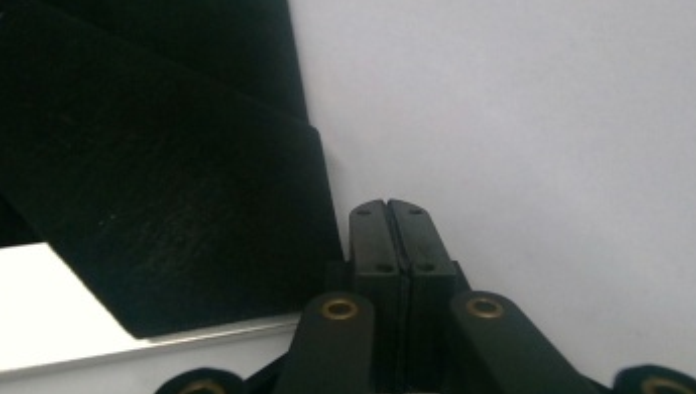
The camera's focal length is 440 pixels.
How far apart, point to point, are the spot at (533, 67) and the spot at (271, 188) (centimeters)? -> roughly 9.9 cm
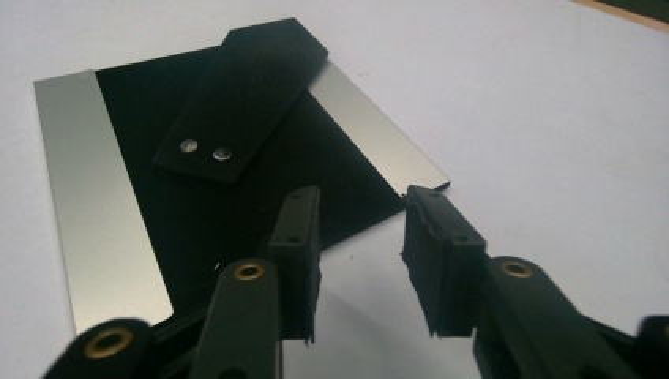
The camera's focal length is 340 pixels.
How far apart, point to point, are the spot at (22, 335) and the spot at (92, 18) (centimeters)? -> roughly 21.4 cm
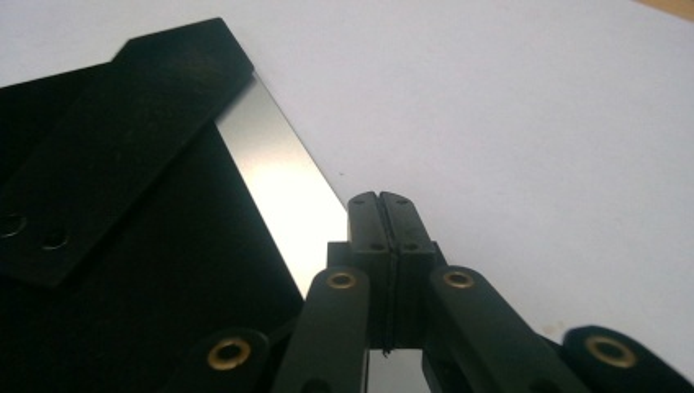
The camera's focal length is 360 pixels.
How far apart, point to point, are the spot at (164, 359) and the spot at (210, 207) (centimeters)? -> roughly 5.4 cm
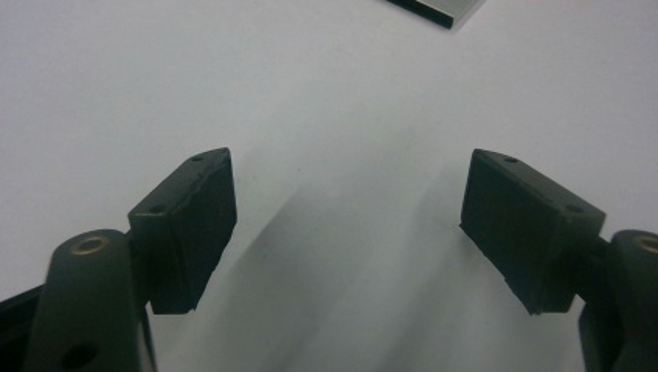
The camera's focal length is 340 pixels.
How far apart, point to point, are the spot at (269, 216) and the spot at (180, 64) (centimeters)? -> roughly 8.8 cm
